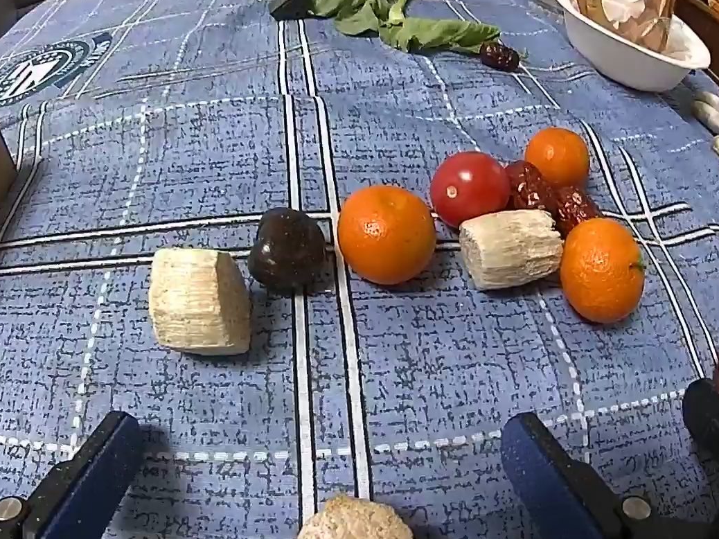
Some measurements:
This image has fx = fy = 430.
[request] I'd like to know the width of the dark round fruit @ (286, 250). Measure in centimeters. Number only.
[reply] 2.3
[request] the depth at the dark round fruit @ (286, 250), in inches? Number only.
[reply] 5.2
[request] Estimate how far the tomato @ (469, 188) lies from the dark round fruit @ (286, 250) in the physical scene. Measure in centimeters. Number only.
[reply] 6.7
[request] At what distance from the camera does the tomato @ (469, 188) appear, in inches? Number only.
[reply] 5.5
